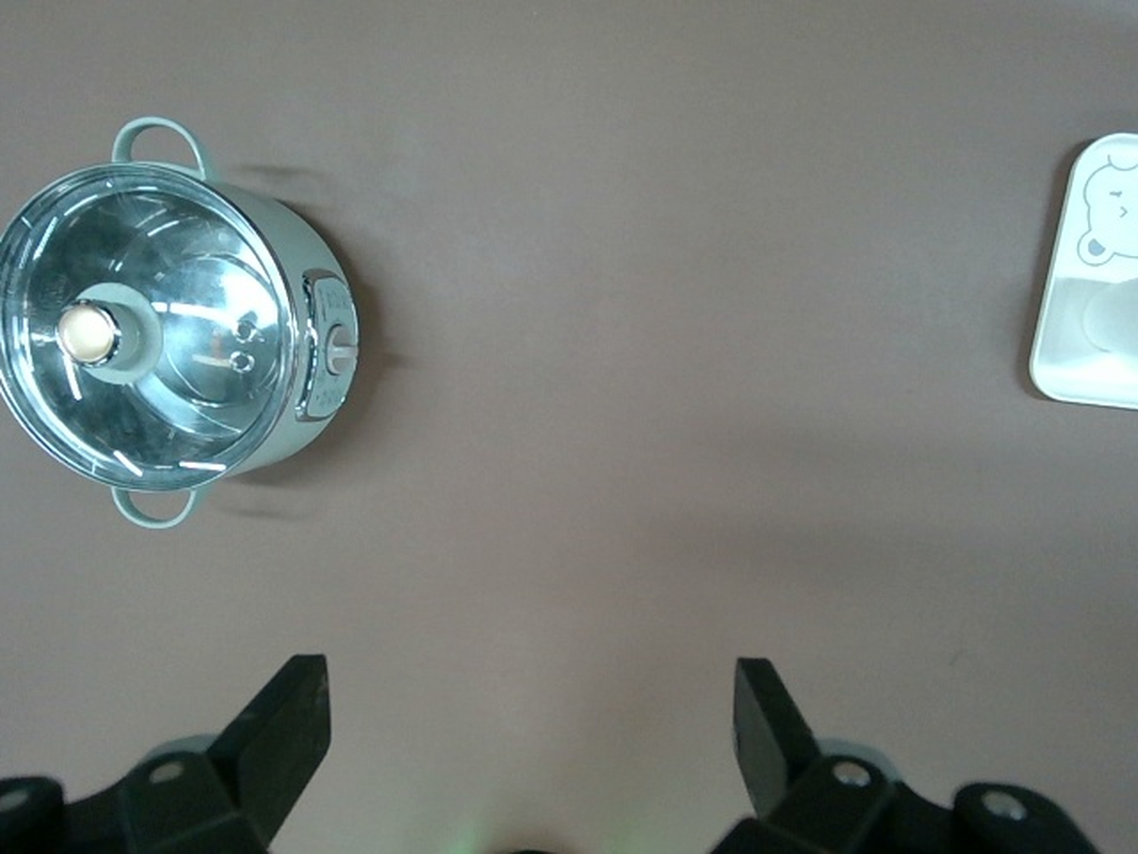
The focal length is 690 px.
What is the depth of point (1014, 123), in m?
0.572
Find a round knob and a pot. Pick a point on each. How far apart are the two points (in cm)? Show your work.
Round knob: at (89, 330), depth ~ 45.4 cm
Pot: at (180, 338), depth ~ 58.0 cm
Gap in the image plane ~ 1.7 cm
Depth gap = 58.0 - 45.4 = 12.6 cm
Distance = sqrt(gap in the image plane**2 + depth gap**2) = sqrt(1.7**2 + 12.6**2) = 12.7 cm
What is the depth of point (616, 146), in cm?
59.5
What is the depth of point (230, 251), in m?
0.571
